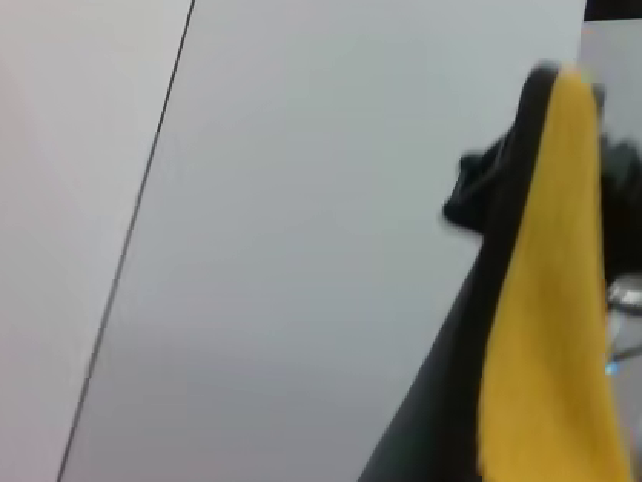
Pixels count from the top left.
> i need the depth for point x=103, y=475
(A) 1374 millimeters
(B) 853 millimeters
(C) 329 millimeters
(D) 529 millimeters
B
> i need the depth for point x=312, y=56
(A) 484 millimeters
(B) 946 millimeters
B
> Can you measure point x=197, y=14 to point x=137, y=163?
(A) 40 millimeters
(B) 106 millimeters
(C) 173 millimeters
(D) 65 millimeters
C
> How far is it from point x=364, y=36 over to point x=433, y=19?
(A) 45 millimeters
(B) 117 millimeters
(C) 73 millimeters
C
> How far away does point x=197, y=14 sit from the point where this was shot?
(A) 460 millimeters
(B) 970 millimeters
B
